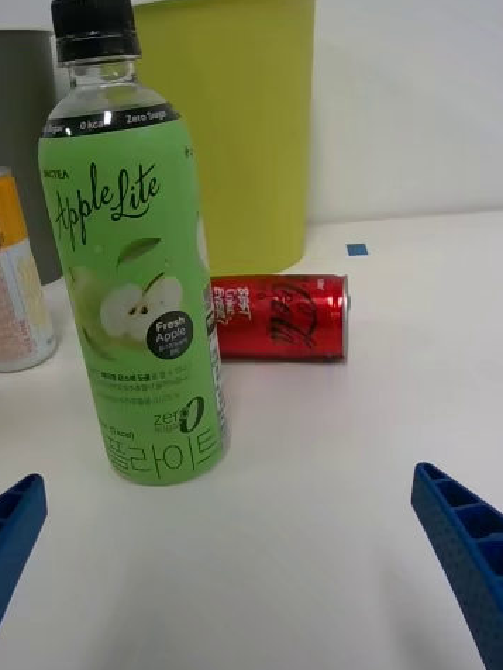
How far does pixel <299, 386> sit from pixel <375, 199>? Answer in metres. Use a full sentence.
The vector from pixel <375, 199> to pixel <299, 386> has a length of 0.387 metres.
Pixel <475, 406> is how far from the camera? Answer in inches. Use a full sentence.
From where the picture was taken, pixel <475, 406> is about 12.1 inches away.
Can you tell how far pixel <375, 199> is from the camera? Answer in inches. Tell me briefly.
The depth of pixel <375, 199> is 25.8 inches.
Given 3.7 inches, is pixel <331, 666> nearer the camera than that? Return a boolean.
False
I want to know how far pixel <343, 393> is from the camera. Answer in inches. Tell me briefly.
Along the camera's viewing axis, pixel <343, 393> is 13.0 inches out.
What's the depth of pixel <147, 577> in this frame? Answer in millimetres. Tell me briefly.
The depth of pixel <147, 577> is 220 millimetres.
